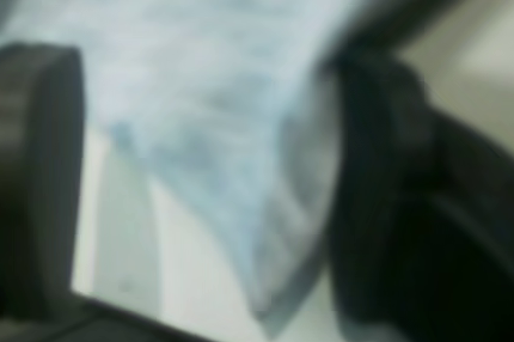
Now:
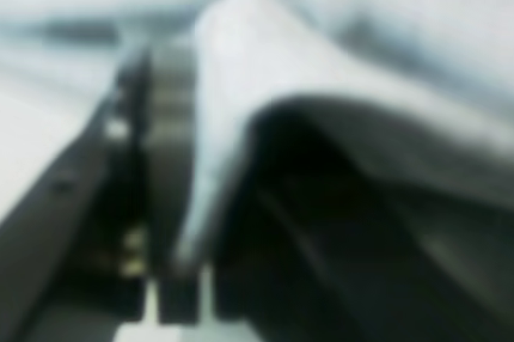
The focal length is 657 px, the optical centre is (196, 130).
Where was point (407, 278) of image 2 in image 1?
on the gripper
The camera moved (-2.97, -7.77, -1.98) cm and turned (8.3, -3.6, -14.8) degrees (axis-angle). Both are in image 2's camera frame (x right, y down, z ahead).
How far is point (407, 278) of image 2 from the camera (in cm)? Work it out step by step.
In image 1: it moves with the camera, so can't triangulate
Depth by eye ≈ 7.0 cm
